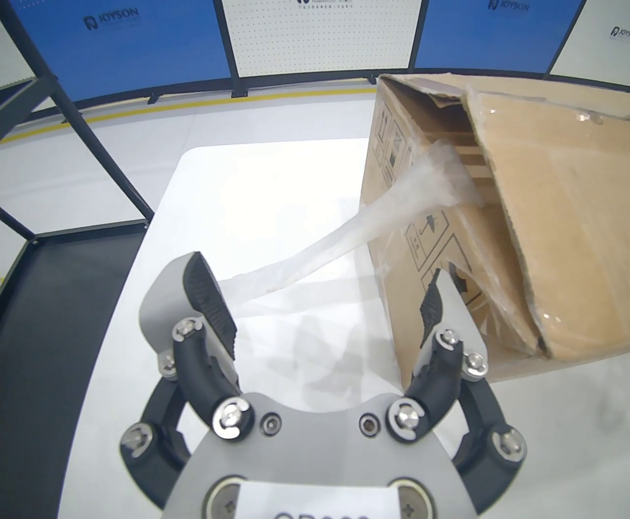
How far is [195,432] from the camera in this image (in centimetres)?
19.2

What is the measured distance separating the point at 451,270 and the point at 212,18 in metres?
2.40

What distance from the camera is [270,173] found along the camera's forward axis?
15.20 inches

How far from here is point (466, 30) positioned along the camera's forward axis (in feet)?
5.63

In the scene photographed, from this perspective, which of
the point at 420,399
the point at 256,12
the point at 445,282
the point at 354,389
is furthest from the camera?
the point at 256,12

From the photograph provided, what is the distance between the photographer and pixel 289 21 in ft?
5.37

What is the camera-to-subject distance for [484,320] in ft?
0.33

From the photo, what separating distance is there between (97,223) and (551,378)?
5.436 feet

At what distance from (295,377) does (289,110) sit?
2035 millimetres

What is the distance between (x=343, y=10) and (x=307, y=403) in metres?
2.42

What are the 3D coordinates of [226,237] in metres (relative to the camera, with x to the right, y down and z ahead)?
(-0.124, -0.030, 0.311)

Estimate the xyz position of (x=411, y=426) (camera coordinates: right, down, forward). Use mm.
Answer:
(22, 40, 54)

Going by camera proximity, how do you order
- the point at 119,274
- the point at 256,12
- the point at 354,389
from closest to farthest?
the point at 354,389
the point at 119,274
the point at 256,12

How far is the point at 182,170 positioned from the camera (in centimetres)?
39.3

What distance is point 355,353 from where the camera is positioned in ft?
0.75

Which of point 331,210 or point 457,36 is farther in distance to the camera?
point 457,36

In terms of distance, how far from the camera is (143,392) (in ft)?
0.68

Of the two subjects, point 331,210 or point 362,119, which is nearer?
point 331,210

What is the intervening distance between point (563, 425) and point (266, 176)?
0.46 m

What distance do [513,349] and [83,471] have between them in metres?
0.32

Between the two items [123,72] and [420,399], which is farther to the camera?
[123,72]

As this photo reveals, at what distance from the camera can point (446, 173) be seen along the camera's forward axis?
4.94 inches

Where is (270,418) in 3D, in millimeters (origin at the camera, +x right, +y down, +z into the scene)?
(-13, 42, 60)
